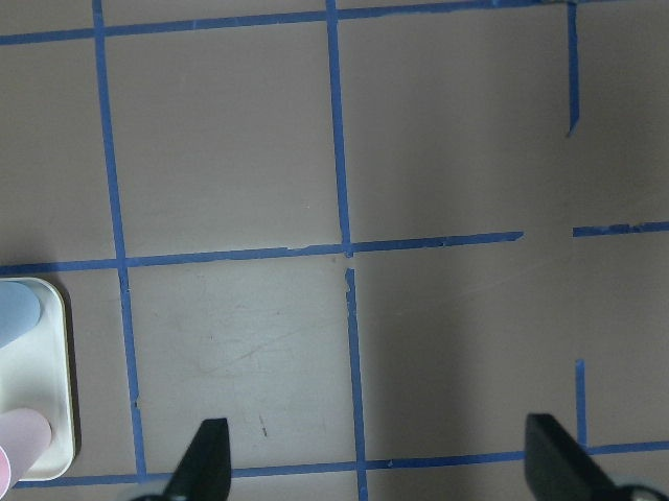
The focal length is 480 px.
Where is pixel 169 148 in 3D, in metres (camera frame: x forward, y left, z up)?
(0.509, 0.176, 0.109)

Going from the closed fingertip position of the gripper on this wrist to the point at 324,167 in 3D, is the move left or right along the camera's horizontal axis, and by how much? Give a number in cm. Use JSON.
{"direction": "left", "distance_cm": 2.6}

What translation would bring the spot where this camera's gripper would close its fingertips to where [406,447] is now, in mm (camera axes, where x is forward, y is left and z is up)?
(372, -63, -157)

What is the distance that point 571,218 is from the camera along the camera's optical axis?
0.51 meters

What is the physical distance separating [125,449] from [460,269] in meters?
0.42

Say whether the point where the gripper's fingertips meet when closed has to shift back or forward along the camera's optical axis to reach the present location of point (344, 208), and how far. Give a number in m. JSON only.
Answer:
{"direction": "forward", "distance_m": 0.352}

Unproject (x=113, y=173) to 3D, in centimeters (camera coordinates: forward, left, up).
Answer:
(51.2, 23.7, 8.3)

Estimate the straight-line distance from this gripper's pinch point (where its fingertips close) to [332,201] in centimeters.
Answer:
37.0

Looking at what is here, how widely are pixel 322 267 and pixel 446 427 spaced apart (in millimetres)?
222

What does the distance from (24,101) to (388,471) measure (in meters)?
0.56

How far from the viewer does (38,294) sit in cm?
51.6

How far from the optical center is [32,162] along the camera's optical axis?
1.677 ft

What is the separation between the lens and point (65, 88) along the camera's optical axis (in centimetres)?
50.5

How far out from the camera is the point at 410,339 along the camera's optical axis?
523 millimetres

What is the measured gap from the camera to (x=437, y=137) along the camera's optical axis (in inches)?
19.93

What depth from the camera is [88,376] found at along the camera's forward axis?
0.53m

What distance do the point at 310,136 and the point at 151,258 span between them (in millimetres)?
214

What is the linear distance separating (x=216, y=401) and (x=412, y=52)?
0.42 m

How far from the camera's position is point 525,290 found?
20.38 inches

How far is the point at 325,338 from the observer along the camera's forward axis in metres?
0.52

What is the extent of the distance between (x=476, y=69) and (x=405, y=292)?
24.4cm

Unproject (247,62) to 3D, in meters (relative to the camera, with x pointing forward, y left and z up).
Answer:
(0.502, 0.093, 0.197)
